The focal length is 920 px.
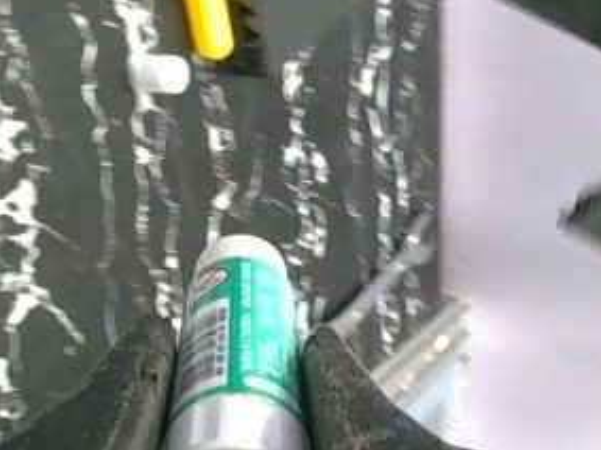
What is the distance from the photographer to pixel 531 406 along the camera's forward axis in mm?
934

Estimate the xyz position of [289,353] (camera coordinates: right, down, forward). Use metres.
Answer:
(-0.002, 0.019, 0.135)

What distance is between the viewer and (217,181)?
1.842 ft

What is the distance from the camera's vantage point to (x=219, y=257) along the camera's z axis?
16.5 cm

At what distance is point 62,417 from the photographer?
9.9 cm

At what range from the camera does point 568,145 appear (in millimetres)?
819

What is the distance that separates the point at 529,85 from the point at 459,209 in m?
0.14

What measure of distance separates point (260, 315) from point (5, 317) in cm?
32.1

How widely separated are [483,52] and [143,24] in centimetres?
41.8

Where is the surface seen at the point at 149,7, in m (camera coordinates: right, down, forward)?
(-0.081, -0.117, 0.490)

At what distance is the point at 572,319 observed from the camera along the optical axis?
87.8 cm

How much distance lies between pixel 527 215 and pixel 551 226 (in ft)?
0.07

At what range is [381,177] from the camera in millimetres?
754

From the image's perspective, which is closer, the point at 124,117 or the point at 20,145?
the point at 20,145

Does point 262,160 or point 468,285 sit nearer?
point 262,160

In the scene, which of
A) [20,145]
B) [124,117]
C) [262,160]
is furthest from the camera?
[262,160]

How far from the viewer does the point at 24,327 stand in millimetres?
442

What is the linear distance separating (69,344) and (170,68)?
15.4cm

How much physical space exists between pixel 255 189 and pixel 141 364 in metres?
0.48

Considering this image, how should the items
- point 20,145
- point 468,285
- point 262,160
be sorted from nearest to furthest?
point 20,145 → point 262,160 → point 468,285

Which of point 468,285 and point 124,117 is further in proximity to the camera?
point 468,285

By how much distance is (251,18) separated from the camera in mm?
535

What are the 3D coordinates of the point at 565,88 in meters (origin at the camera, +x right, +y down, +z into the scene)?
(0.227, -0.118, 0.803)
